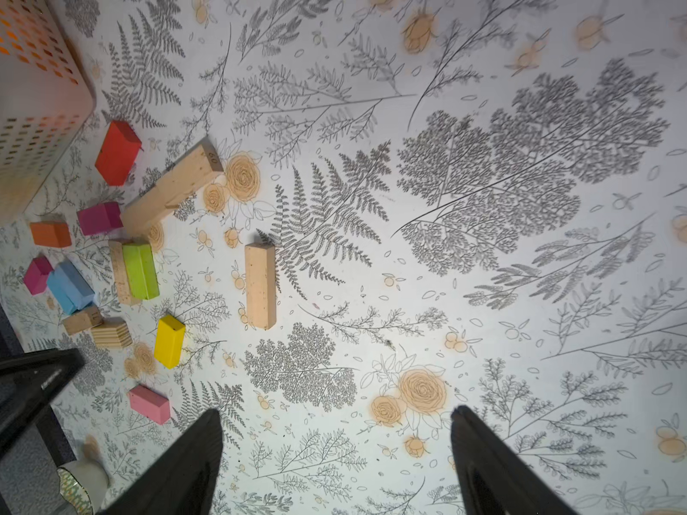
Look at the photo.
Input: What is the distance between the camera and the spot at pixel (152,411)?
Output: It's 0.380 metres away.
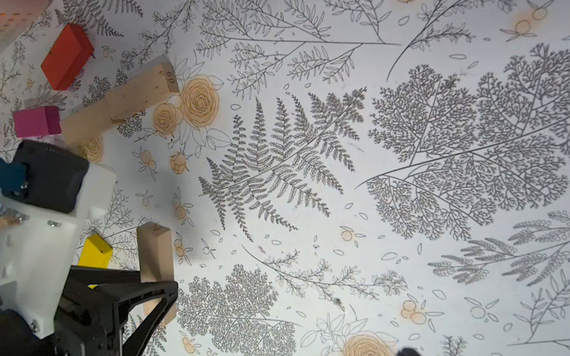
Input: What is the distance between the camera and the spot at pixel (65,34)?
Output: It's 0.310 metres away.
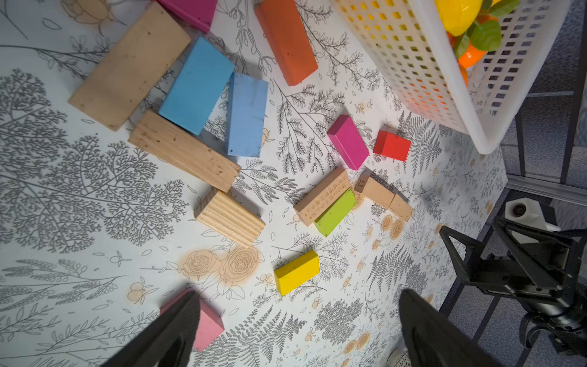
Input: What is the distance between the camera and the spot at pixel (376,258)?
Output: It's 0.368 metres away.
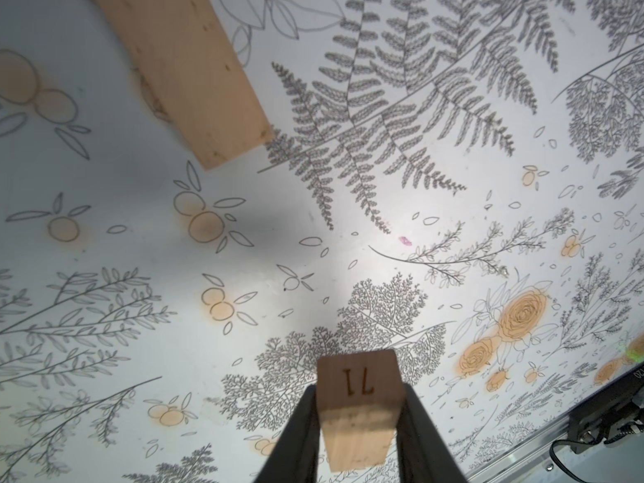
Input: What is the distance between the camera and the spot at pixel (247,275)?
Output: It's 0.123 metres away.
